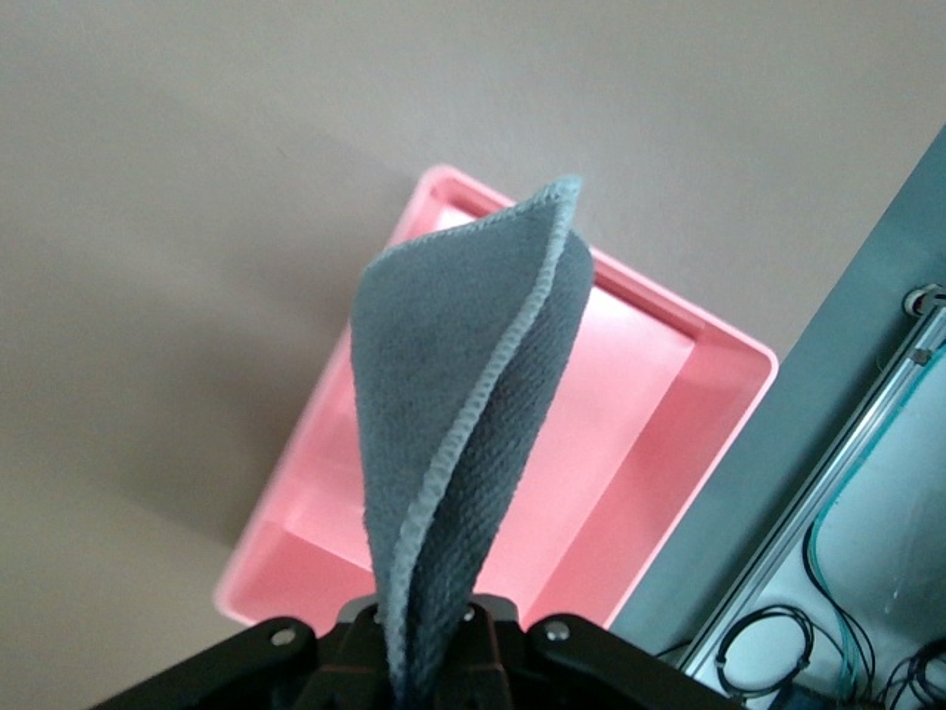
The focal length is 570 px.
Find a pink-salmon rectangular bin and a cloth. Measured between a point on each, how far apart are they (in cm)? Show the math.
Pink-salmon rectangular bin: pixel (661, 385), depth ≈ 44.5 cm
Cloth: pixel (467, 311), depth ≈ 13.2 cm
Gap in the image plane ≈ 14.9 cm
Depth gap = 44.5 - 13.2 = 31.3 cm
Straight-line distance = sqrt(gap in the image plane^2 + depth gap^2) = sqrt(14.9^2 + 31.3^2) = 34.7 cm
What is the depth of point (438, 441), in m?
0.114
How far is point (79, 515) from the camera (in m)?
0.467
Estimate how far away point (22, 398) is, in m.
0.447
